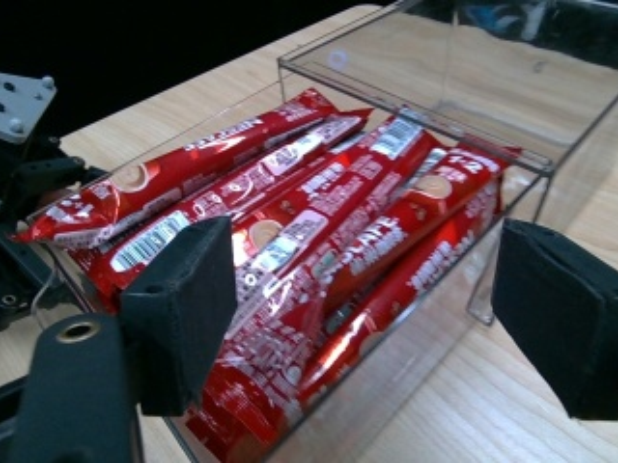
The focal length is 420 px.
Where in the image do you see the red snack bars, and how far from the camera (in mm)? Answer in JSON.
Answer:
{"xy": [308, 251], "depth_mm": 146}

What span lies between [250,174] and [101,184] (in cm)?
6.0

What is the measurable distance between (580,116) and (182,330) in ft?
1.116

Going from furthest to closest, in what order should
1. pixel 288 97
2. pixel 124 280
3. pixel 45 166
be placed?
pixel 45 166, pixel 288 97, pixel 124 280

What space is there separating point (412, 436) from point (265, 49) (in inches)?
18.02

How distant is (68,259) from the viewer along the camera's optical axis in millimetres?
171

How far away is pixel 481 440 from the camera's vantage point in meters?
0.191

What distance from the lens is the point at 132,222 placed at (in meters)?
0.173

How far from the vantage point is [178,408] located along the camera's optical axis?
72 millimetres

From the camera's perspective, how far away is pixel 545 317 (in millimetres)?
82

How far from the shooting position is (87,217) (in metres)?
0.167

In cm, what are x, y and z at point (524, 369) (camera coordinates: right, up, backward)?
(11.2, -7.2, -21.2)

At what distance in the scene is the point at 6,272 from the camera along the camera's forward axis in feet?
0.698

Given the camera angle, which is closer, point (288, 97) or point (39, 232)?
point (39, 232)

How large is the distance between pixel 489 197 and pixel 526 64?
20.9cm

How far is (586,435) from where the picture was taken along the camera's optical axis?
0.188 m

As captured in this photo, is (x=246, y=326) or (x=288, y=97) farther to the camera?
(x=288, y=97)

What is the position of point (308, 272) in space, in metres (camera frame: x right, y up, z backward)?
(0.000, -0.014, -0.143)
